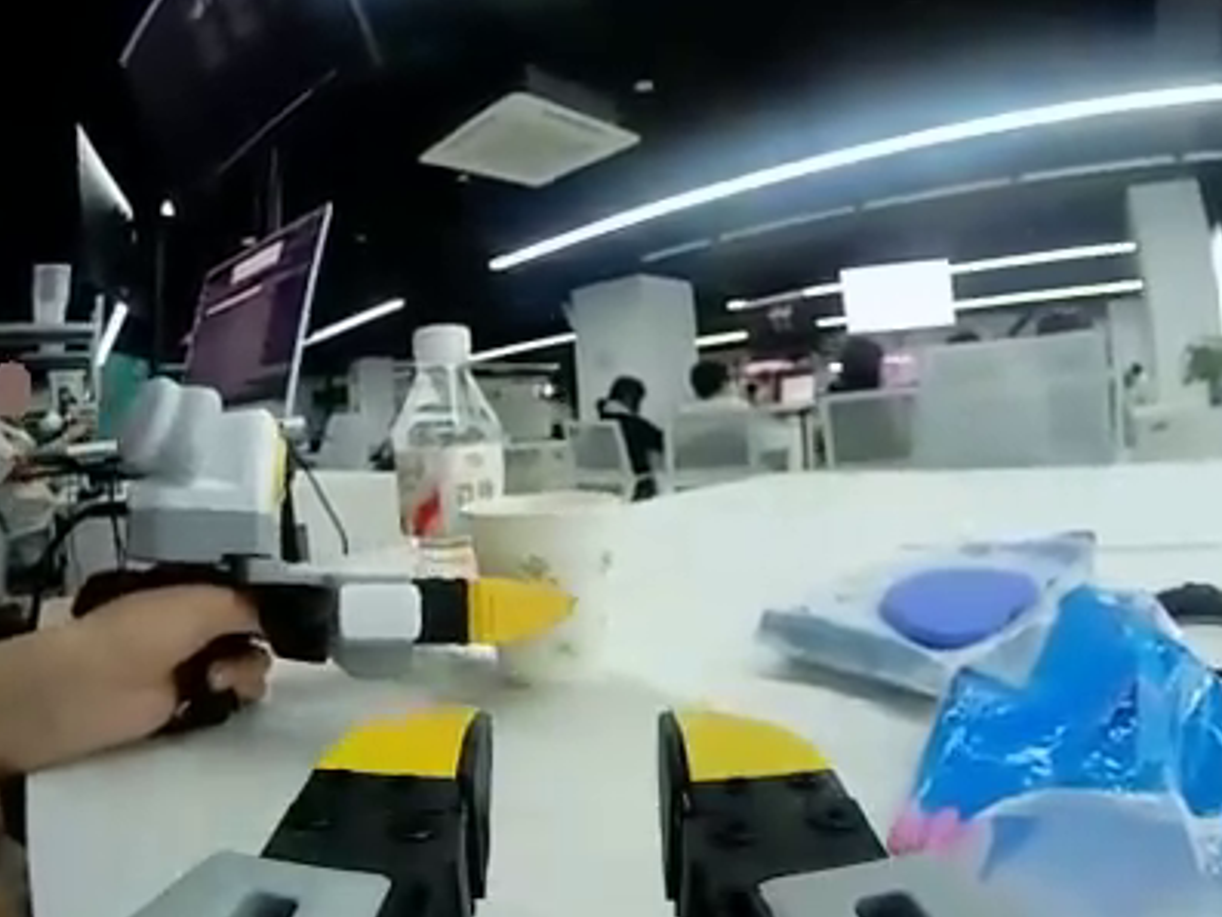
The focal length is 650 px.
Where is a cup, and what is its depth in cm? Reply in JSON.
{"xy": [537, 536], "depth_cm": 26.9}
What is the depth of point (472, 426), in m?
0.341
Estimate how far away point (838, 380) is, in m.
2.703
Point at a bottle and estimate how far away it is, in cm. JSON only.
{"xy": [447, 435], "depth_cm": 33.4}
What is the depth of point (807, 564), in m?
0.478
